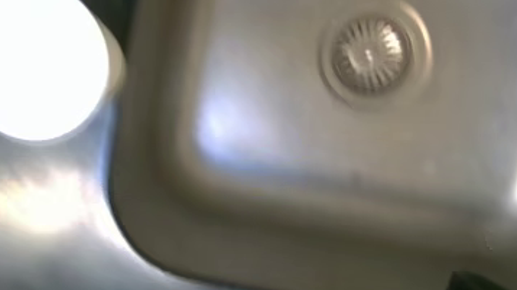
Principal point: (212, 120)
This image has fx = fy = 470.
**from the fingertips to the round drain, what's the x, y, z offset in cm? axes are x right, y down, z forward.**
[10.7, -7.3, 20.8]

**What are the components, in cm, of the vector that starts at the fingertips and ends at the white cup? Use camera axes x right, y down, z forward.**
[-8.5, -5.9, 12.0]

